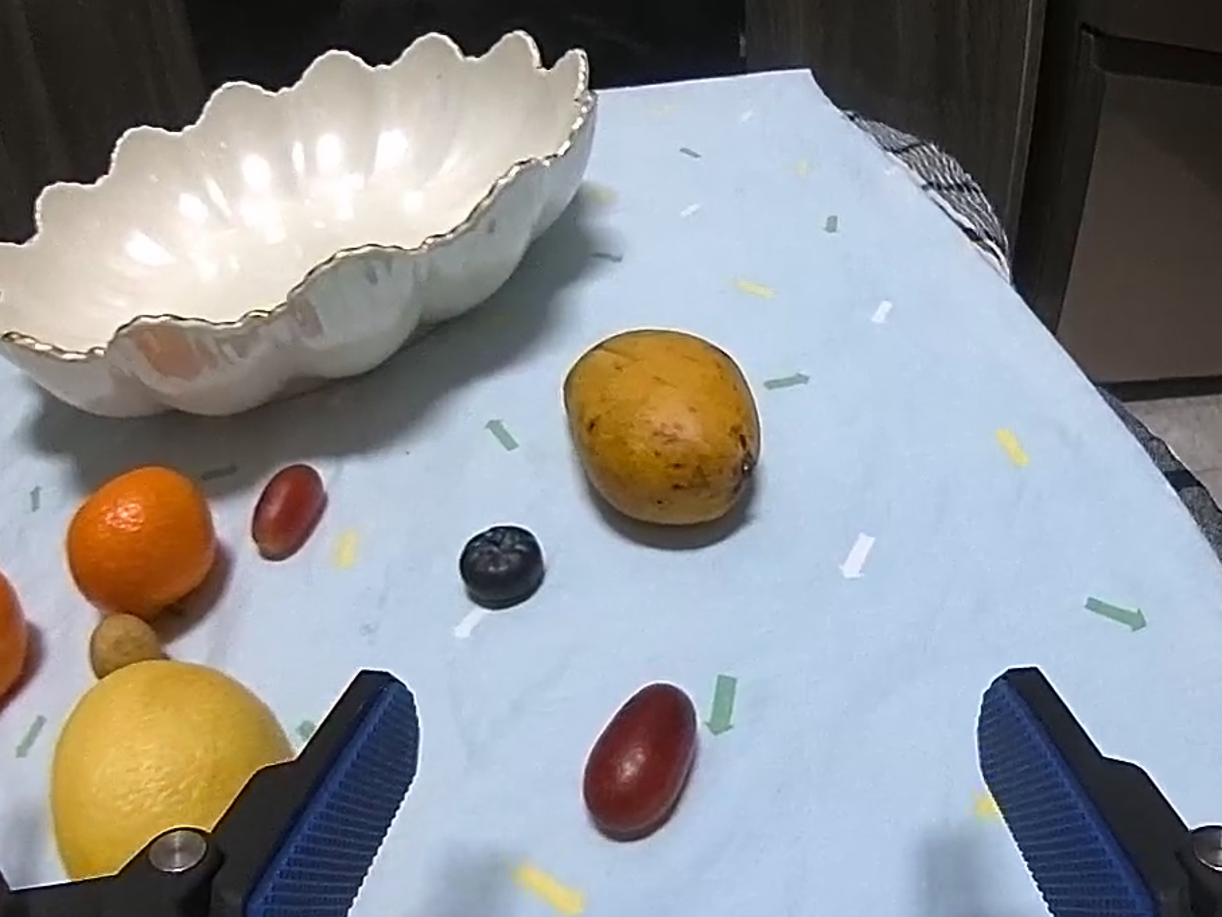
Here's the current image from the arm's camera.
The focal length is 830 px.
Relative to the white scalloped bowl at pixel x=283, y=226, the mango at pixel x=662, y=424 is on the right in the image.
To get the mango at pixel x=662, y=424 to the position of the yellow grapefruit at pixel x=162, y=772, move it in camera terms 8.5 centimetres to the left, 6.2 centimetres down and 8.5 centimetres back.
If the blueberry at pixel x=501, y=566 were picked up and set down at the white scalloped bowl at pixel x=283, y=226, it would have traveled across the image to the left.
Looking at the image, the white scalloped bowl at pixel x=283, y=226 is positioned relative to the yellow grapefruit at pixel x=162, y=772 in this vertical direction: up.
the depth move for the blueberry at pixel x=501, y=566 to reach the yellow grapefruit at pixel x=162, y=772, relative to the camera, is closer
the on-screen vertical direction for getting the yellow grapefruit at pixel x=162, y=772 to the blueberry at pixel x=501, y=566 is up
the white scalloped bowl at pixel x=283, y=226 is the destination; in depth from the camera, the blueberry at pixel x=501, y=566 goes farther
